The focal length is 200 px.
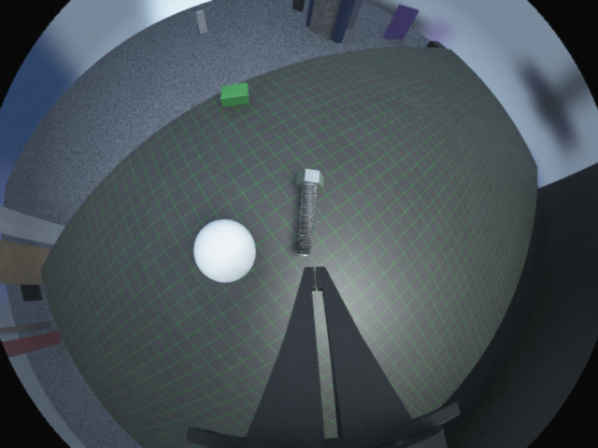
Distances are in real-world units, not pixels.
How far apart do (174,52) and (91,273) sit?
99.80 inches

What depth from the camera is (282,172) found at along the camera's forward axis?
0.722ft

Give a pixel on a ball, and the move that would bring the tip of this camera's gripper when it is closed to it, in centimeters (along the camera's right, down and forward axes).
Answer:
[224, 250], offset (-6.5, -0.4, 3.6)

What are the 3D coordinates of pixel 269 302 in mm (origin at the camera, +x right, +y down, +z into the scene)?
(-30, 81, 192)

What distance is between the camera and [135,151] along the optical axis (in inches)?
8.07

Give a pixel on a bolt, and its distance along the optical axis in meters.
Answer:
(307, 204), 0.197 meters

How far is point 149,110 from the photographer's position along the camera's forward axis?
113.7 centimetres

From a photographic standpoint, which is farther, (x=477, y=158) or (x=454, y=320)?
(x=477, y=158)

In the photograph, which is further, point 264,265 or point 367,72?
point 367,72

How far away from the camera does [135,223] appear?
0.618 ft

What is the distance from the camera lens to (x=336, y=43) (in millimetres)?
1525

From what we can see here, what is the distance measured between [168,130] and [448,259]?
43.7 centimetres

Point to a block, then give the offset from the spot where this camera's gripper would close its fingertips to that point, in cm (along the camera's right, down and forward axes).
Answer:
(234,94), offset (-9.3, -19.6, 10.8)

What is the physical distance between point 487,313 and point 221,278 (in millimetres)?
424

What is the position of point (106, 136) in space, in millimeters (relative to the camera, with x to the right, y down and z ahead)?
(-1709, -777, 1053)

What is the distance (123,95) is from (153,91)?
474 mm

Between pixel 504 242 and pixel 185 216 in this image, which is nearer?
pixel 185 216

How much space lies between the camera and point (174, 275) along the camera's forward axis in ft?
0.605

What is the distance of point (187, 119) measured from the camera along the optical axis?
22.2cm

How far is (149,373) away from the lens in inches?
5.97
